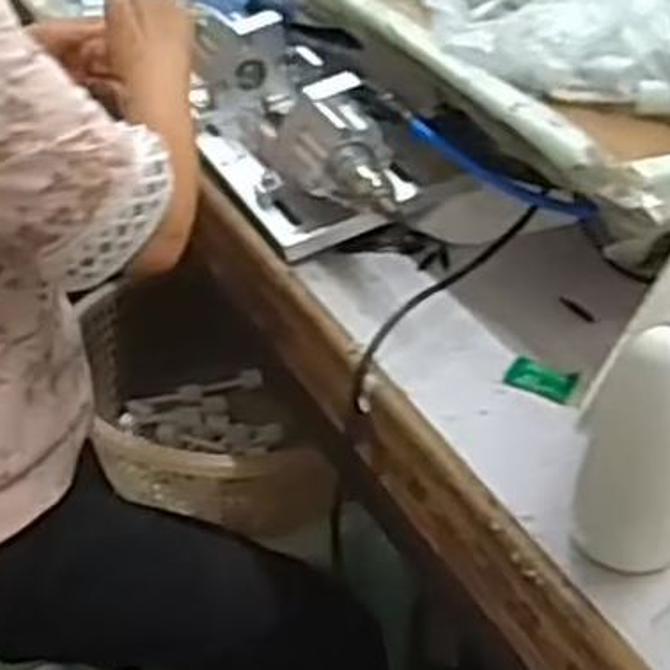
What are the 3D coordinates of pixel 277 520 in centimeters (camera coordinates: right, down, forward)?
(-5.0, 16.1, 99.1)

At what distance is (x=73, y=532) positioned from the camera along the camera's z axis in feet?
2.98

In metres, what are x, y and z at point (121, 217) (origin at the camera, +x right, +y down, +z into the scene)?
(-0.132, -0.072, 0.715)

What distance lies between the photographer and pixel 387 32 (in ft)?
2.91

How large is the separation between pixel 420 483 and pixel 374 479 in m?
0.06

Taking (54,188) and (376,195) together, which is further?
(376,195)

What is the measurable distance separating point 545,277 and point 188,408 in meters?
0.41

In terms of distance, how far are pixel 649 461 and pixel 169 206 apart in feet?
1.16

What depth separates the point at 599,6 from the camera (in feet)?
2.54

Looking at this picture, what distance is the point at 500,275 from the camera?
897 mm

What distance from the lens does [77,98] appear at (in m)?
0.70

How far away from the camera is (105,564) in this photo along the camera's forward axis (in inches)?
36.27

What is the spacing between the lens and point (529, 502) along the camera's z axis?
0.66 meters

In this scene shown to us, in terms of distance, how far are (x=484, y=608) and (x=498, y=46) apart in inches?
14.91

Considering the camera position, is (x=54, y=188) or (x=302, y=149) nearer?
(x=54, y=188)

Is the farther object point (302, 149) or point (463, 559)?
point (302, 149)

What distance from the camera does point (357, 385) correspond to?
73.5 centimetres

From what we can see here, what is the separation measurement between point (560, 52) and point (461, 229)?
0.483ft

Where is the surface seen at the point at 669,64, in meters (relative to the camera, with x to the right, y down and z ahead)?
(0.213, -0.171, 0.768)

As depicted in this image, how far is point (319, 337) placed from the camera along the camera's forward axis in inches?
30.37

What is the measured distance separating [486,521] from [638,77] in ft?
1.07
